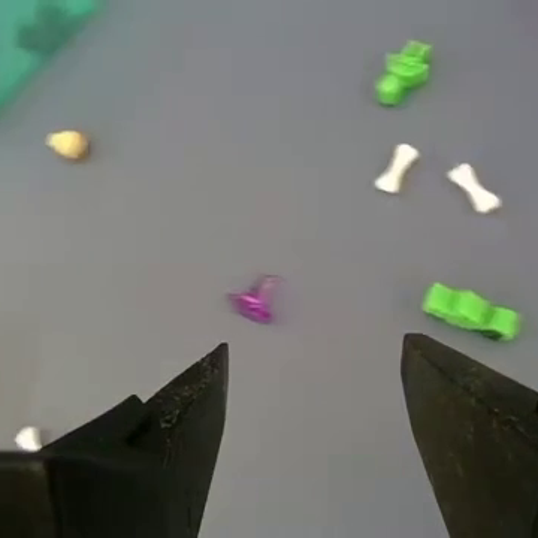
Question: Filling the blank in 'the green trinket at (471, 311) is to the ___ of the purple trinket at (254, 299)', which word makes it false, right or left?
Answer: Left.

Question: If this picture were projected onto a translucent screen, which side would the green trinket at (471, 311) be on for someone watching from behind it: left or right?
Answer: Left.

